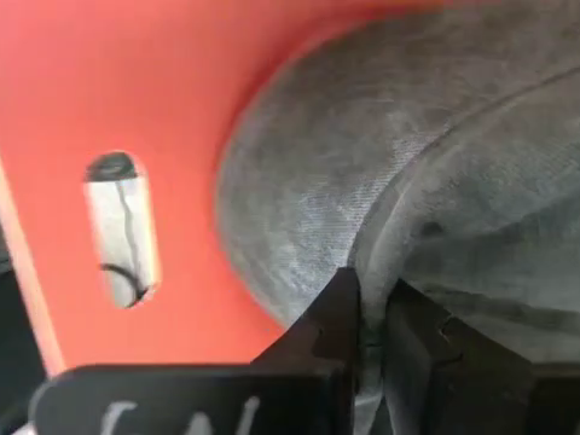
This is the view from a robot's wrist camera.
Give me the depth of the dark grey hat @ (448,207). Roughly is fine.
Answer: 88 mm.
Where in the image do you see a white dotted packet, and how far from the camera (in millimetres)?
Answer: Can't see any white dotted packet.
Could you tell me how far apart the spot at (561,77) and the spot at (498,300) really are? Roughly is fine.
Answer: 62 mm.
Does the spot at (477,400) fall at a range of less than 60 mm from the camera? Return a boolean.
Answer: True
